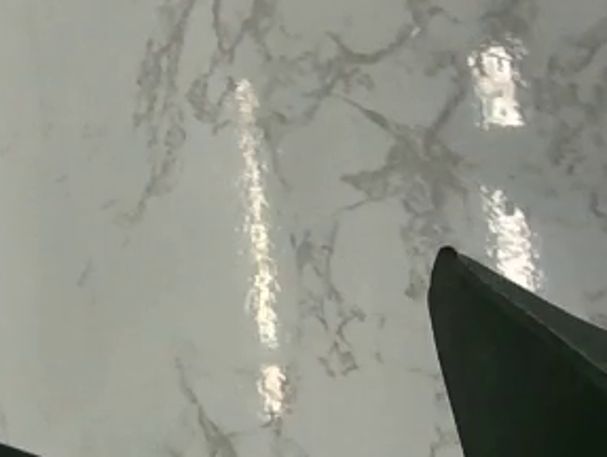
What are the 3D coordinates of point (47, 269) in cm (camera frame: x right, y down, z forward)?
(-9.9, 1.6, 31.2)

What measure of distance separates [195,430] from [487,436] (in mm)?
172

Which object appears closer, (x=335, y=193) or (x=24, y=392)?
(x=335, y=193)

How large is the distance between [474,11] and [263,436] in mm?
143

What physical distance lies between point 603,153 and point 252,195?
3.93 inches

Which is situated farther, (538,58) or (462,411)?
(538,58)

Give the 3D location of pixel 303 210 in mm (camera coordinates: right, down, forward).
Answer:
(0, -5, 239)

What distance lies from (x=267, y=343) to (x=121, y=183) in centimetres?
7.6

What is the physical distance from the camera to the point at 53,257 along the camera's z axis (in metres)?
0.308

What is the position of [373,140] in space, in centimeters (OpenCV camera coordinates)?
(1.8, -2.3, 22.1)

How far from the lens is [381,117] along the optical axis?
0.219m

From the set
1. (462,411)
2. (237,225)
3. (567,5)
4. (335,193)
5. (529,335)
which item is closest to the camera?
(529,335)

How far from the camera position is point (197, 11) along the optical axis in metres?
0.247

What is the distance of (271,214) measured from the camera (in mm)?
246

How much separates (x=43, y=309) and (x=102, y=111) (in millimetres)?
89

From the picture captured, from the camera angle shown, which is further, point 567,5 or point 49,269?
point 49,269

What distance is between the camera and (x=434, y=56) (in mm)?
207

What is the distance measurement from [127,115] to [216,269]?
6.0cm

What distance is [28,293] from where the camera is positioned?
1.056 feet

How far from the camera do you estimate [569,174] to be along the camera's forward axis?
195 millimetres

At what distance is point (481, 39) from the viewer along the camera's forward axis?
0.200 metres

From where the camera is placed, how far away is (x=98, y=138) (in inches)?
11.10

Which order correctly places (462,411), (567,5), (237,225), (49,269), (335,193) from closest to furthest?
(462,411) → (567,5) → (335,193) → (237,225) → (49,269)
